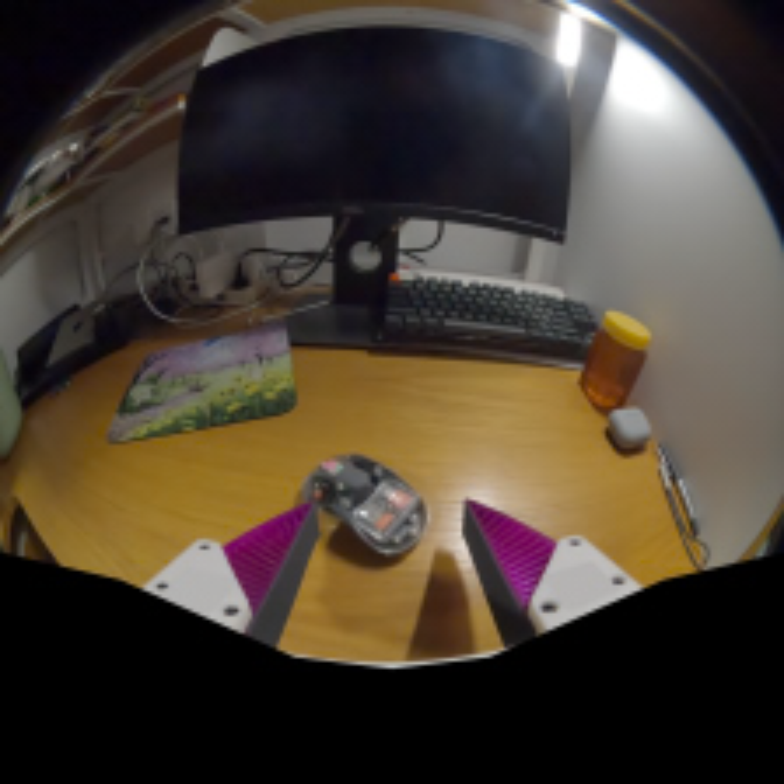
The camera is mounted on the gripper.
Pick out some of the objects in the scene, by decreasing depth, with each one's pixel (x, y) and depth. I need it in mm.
- black keyboard: [453, 316]; 395 mm
- floral mouse pad: [246, 376]; 355 mm
- orange pill bottle: [617, 355]; 300 mm
- transparent computer mouse: [376, 502]; 206 mm

